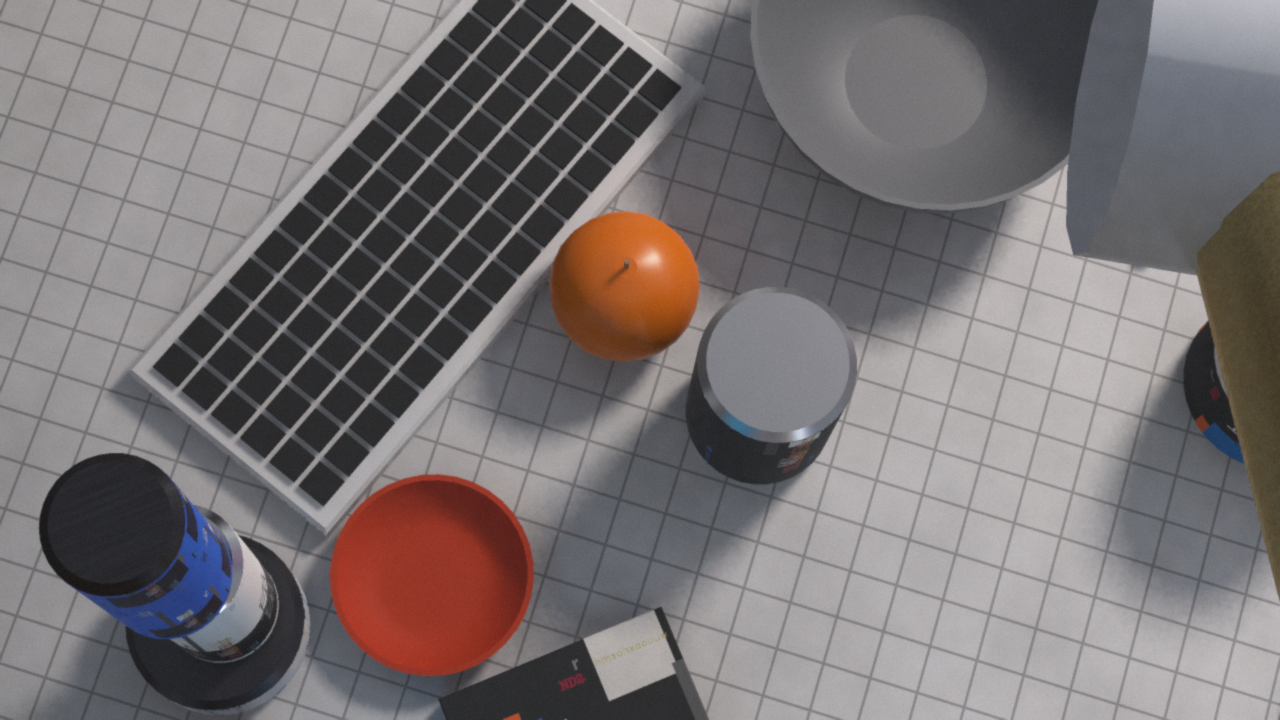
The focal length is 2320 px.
Query: How far into the scene is the bowl @ (925, 93), counting from the camera? Reply in plain English.
Result: About 47.7 inches from the camera.
Query: How far into the scene is the keyboard @ (413, 244), counting from the camera? Reply in plain English.
Result: About 46.1 inches from the camera.
Query: How far into the scene is the can @ (769, 384), counting from the camera? Reply in plain English.
Result: About 41.8 inches from the camera.
Query: How far into the scene is the spot at (863, 621), counting from the camera? Reply in plain English.
Result: About 45.2 inches from the camera.
